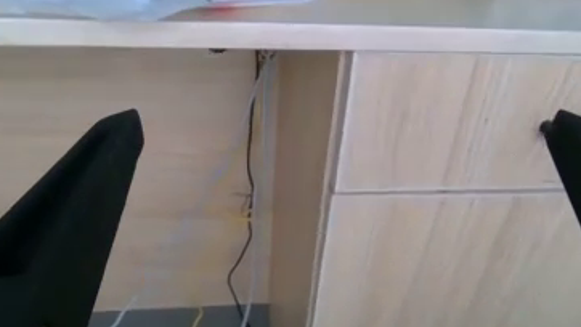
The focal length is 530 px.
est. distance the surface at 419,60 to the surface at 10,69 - 687 millimetres
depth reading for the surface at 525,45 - 362 millimetres
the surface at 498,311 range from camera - 586 millimetres
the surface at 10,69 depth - 806 millimetres
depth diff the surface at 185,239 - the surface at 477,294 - 504 millimetres
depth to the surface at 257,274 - 1123 millimetres
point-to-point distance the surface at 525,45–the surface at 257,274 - 859 millimetres
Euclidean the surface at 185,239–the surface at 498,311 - 656 millimetres
